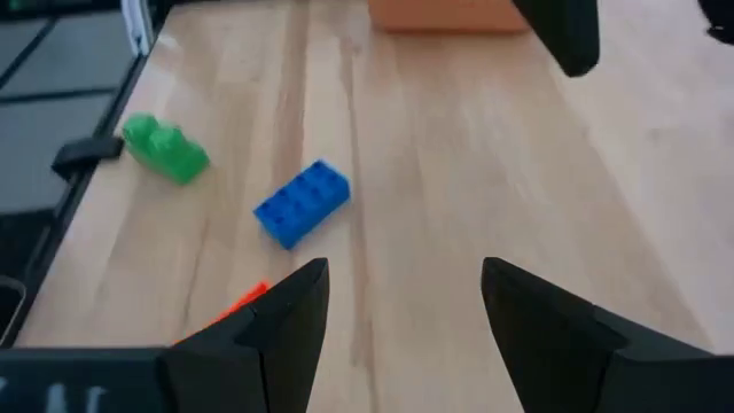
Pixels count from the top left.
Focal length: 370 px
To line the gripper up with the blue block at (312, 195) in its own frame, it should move 5 cm to the left and 3 cm down.
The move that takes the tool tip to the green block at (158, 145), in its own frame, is 17 cm to the left, 0 cm up and 18 cm forward.
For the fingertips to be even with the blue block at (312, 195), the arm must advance 15 cm.
